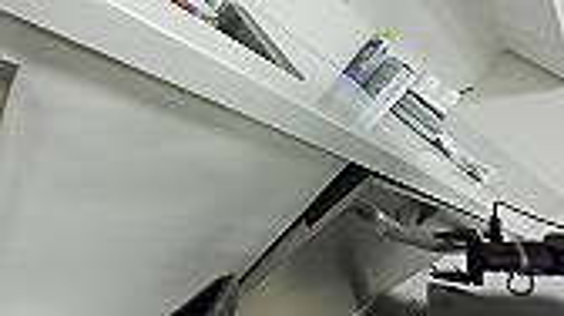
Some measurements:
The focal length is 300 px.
Input: Estimate the distance between the camera and pixel (x=176, y=132).
Output: Around 32.7 cm.
Input: In terms of depth, which comes first from the camera: pixel (x=498, y=270) or pixel (x=65, y=72)?
Output: Pixel (x=65, y=72), by the look of it.
Input: I need the actual distance from pixel (x=65, y=72) to pixel (x=498, y=270), not the on-screen one.
Output: I'd say 76.3 cm.
Input: For this image, determine the depth of pixel (x=236, y=109).
Output: Somewhere near 29.7 cm.
